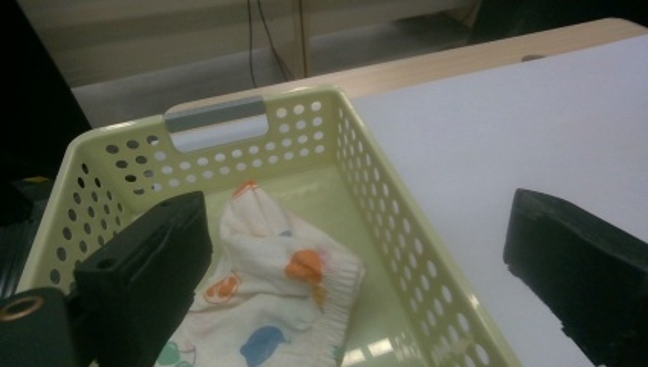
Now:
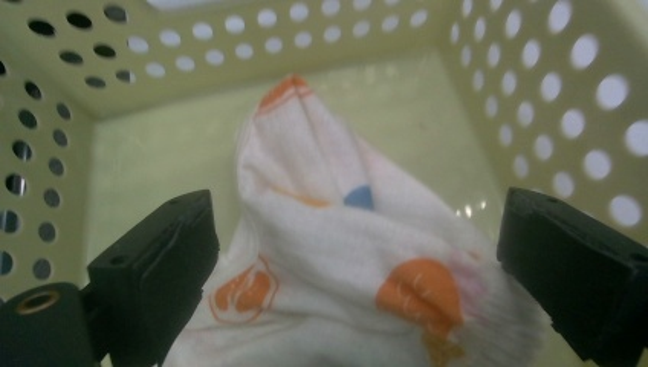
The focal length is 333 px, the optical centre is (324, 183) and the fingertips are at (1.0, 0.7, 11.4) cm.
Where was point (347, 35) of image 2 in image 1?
[281, 160]
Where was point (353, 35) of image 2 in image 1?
[285, 159]
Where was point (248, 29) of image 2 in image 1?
[227, 159]
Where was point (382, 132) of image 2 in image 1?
[303, 209]
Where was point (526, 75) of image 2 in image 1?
[369, 170]
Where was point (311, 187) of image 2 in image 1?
[258, 231]
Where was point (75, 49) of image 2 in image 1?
[134, 174]
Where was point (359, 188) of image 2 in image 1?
[285, 231]
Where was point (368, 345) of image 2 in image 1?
[287, 304]
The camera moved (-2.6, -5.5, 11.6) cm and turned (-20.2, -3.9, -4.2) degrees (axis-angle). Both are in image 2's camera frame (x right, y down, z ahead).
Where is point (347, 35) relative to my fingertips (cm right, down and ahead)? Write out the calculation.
Same point in image 1: (281, 160)
Lens distortion: small
Corrected for the turn = (281, 160) rotated by (20.2, 3.9, 4.2) degrees = (308, 32)
Disparity in x = 308 − 347 = -39 px
Pixels from centre = 308 − 324 = -16 px
Depth = (focal length × move right − pixels from centre × move ahead) ÷ disparity = (333 × (-2.6) − (-16) × 11.6) ÷ (-39) = (-865.8 − (-185.6)) ÷ (-39) = -680.2 ÷ (-39) = 17.4 cm
Right of the camera = (x − centre x) × depth ÷ focal length = (347 − 324) × 17.4 ÷ 333 = 1.2 cm
Down from the camera = (y − centre y) × depth ÷ focal length = (35 − 183) × 17.4 ÷ 333 = -7.7 cm
From the fingertips = (right, down, depth) − fingertips = (1.2, -7.7, 17.4) − (1.0, 0.7, 11.4) = (0.2, -8.4, 6.0) cm
Between the fingers? no
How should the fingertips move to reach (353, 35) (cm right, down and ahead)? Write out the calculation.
Same point in image 1: (285, 159)
Lens distortion: small
Corrected for the turn = (285, 159) rotated by (20.2, 3.9, 4.2) degrees = (312, 31)
Disparity in x = 312 − 353 = -41 px
Pixels from centre = 312 − 324 = -12 px
Depth = (focal length × move right − pixels from centre × move ahead) ÷ disparity = (333 × (-2.6) − (-12) × 11.6) ÷ (-41) = (-865.8 − (-139.2)) ÷ (-41) = -726.6 ÷ (-41) = 17.7 cm
Right of the camera = (x − centre x) × depth ÷ focal length = (353 − 324) × 17.7 ÷ 333 = 1.5 cm
Down from the camera = (y − centre y) × depth ÷ focal length = (35 − 183) × 17.7 ÷ 333 = -7.9 cm
From the fingertips = (right, down, depth) − fingertips = (1.5, -7.9, 17.7) − (1.0, 0.7, 11.4) = (0.5, -8.6, 6.3) cm
Between the fingers? no
